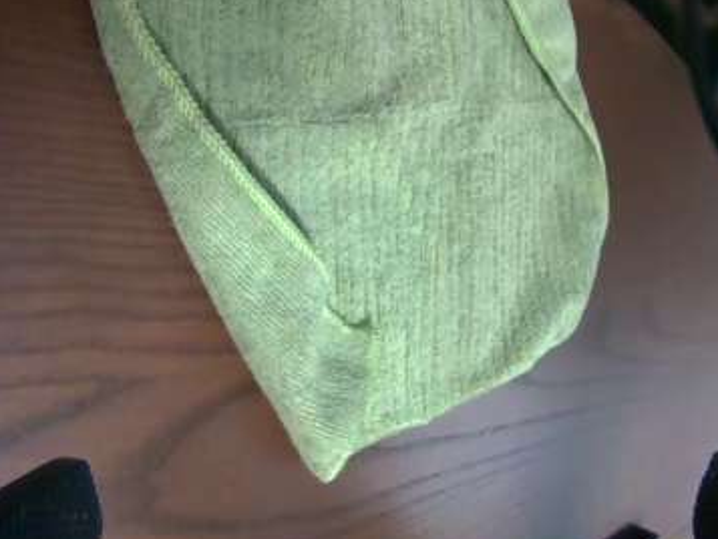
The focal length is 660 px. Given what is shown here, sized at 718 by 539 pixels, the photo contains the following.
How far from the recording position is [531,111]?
1.165 feet

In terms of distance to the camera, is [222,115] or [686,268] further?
[686,268]

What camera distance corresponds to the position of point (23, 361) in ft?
0.659

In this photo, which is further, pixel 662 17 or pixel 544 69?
pixel 544 69

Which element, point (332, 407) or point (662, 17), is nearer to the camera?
point (662, 17)

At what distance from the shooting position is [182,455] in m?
0.244

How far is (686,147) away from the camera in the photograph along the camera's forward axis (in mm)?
505

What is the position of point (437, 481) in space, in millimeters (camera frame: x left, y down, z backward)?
(-43, 114, -353)

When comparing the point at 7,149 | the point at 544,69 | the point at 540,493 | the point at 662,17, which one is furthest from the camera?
the point at 540,493

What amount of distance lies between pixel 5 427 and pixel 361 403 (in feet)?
0.471

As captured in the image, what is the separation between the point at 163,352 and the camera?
9.13 inches

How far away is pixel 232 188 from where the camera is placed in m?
0.222

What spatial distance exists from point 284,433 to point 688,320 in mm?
437

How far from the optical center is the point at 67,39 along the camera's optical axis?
193 mm

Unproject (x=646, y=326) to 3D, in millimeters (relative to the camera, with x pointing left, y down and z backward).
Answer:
(-227, 45, -505)

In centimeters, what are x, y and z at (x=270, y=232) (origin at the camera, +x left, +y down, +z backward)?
(3.1, -1.3, -23.5)

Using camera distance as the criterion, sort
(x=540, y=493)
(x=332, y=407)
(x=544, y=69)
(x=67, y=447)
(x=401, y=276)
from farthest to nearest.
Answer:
1. (x=540, y=493)
2. (x=544, y=69)
3. (x=401, y=276)
4. (x=332, y=407)
5. (x=67, y=447)

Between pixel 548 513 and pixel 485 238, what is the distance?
21.9 centimetres

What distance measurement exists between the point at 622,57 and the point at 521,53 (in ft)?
0.375

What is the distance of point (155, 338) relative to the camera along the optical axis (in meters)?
0.229

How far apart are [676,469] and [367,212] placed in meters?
0.493

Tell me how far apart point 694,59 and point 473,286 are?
0.158 meters

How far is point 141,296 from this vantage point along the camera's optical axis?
0.730ft
